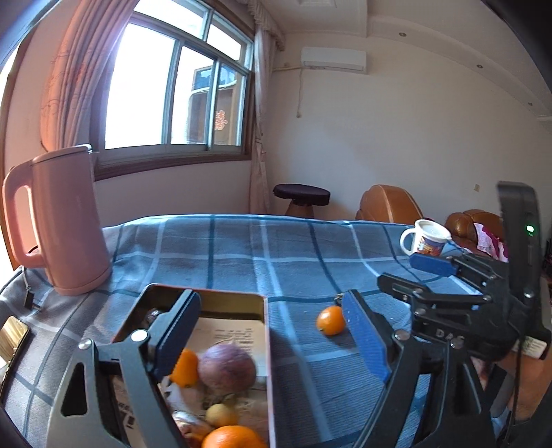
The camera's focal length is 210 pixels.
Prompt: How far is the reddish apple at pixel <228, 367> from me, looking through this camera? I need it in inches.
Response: About 5.6 inches

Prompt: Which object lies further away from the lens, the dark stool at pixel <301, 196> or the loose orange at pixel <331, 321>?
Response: The dark stool

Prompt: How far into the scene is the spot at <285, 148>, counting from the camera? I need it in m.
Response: About 2.456 metres

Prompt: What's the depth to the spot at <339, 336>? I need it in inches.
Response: About 9.3 inches

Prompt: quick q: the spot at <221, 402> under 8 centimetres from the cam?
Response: No

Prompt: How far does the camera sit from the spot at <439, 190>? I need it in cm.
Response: About 192.3 centimetres

